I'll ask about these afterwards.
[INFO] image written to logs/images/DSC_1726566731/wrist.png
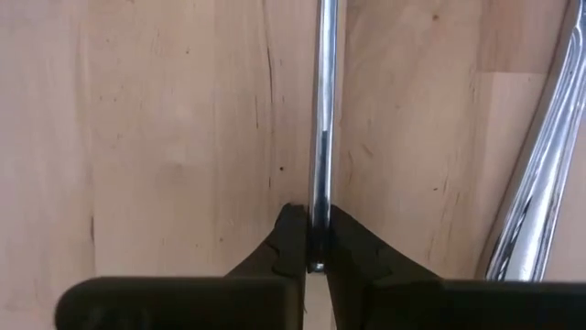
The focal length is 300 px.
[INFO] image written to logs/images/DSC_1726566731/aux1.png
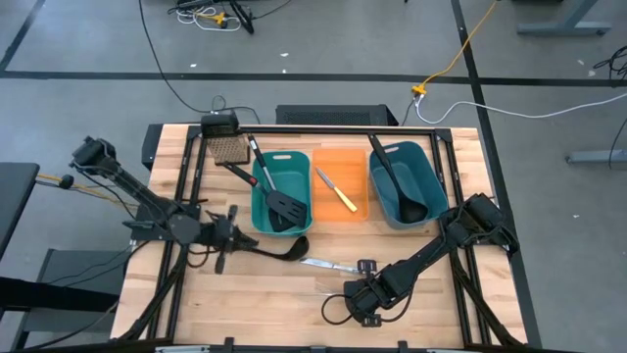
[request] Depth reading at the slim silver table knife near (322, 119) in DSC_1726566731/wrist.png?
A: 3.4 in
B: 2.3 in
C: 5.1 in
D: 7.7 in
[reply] A
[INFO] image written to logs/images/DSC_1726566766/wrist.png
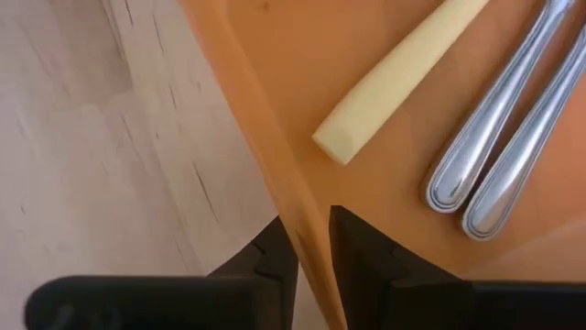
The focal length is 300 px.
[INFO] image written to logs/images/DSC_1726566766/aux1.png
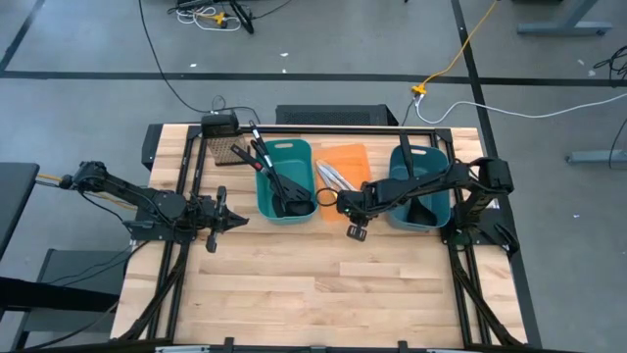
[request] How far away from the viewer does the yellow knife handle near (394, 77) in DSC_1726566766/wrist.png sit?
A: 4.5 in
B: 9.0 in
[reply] A
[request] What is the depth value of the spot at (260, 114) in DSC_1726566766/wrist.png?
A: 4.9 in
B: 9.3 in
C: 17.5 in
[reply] A
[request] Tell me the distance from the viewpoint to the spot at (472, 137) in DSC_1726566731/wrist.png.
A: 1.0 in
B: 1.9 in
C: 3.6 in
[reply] C
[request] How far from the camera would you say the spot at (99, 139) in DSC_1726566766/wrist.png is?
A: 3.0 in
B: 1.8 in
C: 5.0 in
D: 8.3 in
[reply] C
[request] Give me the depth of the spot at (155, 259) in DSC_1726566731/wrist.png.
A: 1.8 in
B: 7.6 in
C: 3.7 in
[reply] C
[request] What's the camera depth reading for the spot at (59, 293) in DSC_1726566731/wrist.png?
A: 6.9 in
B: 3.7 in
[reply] B
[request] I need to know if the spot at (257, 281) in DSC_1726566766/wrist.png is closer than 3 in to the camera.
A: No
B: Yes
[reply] B
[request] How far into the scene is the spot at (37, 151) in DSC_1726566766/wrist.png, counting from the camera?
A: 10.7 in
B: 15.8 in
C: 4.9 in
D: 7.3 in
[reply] C
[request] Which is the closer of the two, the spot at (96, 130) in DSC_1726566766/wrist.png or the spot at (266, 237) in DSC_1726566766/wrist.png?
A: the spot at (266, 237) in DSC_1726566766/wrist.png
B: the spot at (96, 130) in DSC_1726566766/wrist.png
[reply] A
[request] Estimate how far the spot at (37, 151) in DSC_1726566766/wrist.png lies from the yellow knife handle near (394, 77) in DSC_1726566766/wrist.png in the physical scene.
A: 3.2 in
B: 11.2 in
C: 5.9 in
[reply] C
